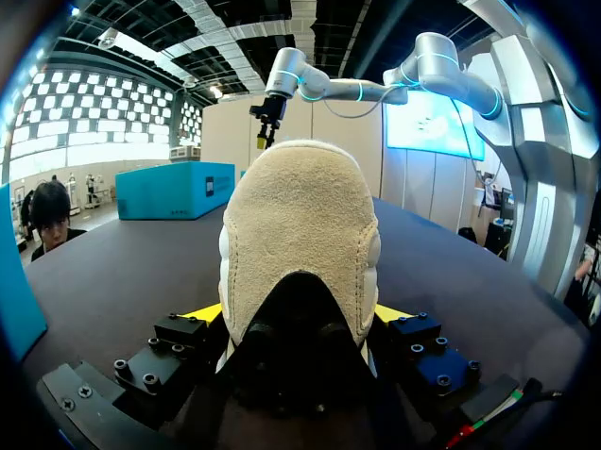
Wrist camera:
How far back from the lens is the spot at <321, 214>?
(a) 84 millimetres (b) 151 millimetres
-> a
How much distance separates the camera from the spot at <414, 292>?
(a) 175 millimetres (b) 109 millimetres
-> a
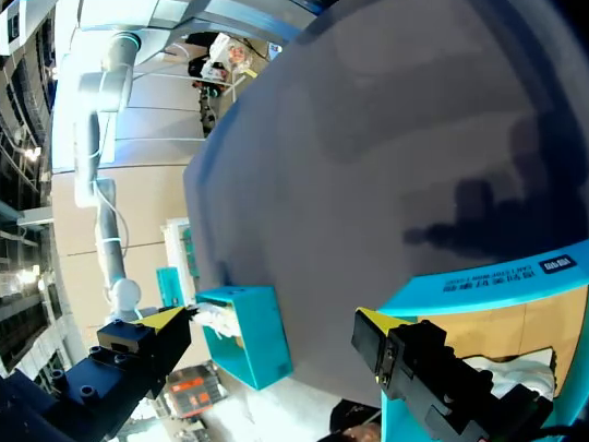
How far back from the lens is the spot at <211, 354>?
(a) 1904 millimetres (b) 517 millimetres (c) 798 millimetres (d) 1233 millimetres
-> c
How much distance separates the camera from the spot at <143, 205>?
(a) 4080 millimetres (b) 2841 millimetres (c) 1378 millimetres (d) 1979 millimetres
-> d
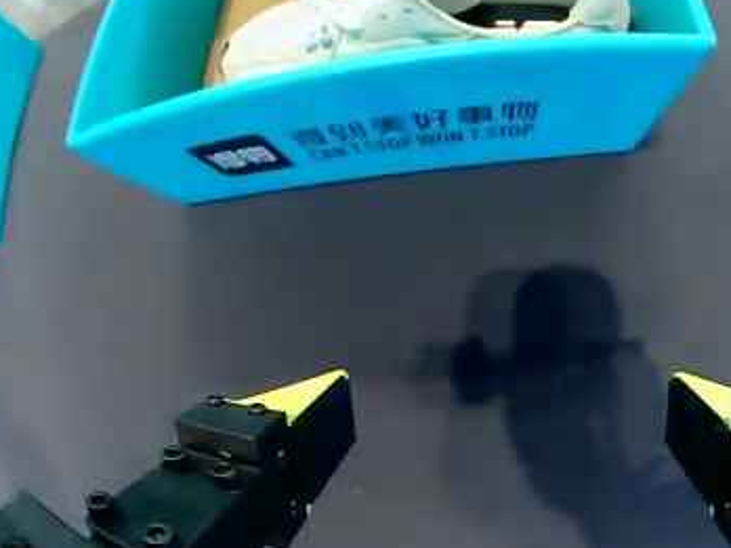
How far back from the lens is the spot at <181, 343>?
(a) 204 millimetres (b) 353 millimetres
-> b
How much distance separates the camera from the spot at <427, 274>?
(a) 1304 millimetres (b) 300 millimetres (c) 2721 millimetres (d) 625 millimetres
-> b
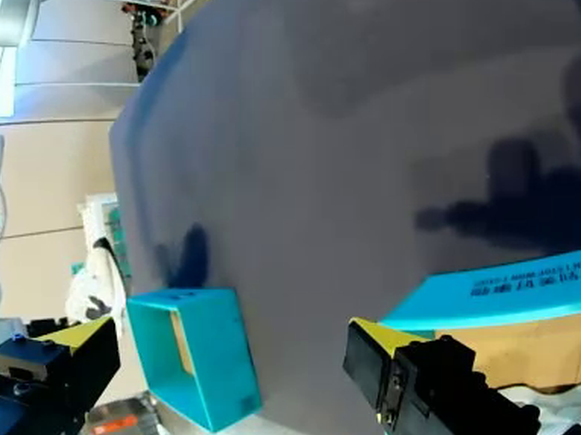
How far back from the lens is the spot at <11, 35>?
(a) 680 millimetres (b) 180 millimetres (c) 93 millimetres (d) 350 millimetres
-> d
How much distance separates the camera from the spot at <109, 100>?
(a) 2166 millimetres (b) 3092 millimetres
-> a
